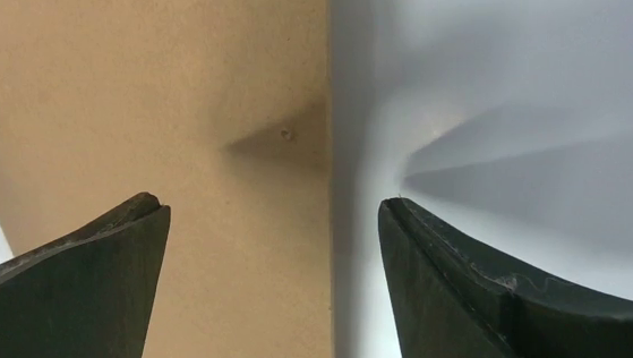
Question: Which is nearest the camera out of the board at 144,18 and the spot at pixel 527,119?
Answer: the spot at pixel 527,119

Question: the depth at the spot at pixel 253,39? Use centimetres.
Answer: ~15.5 cm

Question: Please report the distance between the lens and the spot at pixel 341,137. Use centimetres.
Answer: ~17.2 cm

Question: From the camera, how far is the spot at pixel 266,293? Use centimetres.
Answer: ~22.9 cm

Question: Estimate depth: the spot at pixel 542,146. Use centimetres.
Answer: ~14.0 cm

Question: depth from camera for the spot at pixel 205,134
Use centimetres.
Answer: ~19.1 cm

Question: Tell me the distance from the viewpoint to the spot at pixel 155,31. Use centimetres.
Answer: ~17.3 cm

